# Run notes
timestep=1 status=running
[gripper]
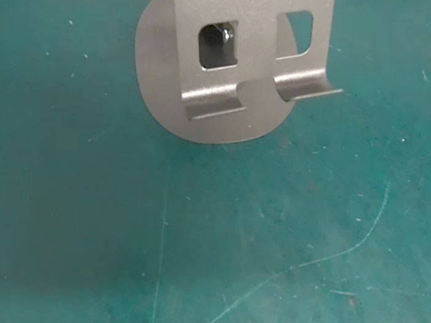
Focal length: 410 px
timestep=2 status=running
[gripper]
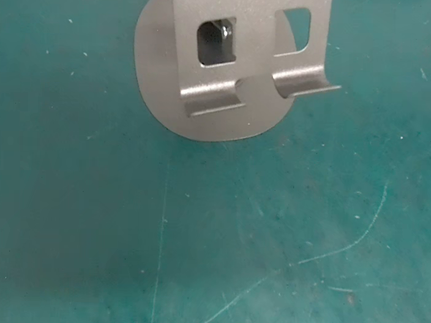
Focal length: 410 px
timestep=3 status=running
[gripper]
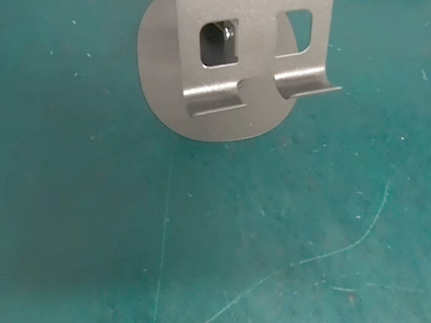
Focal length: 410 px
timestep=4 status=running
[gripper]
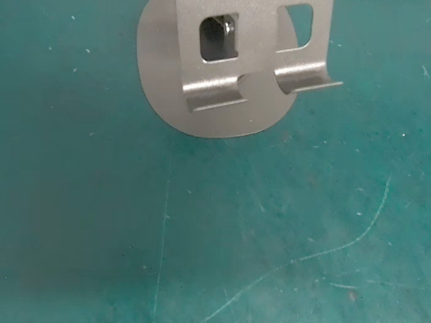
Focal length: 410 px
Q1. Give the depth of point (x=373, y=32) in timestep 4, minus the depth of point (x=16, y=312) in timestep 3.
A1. 4.6 cm.

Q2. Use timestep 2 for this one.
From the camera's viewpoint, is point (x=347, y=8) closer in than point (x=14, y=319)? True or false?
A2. False.

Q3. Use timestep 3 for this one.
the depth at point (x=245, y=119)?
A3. 20.3 cm.

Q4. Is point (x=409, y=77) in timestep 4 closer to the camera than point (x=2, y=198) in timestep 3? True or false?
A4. False.

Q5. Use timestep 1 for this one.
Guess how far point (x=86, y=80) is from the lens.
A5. 19.4 cm.

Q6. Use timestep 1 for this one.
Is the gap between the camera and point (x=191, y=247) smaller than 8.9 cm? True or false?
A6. False.

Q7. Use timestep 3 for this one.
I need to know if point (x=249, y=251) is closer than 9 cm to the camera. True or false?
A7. False.

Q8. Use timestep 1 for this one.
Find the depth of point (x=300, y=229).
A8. 19.5 cm.

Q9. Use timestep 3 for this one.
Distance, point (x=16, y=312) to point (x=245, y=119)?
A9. 12.8 cm.

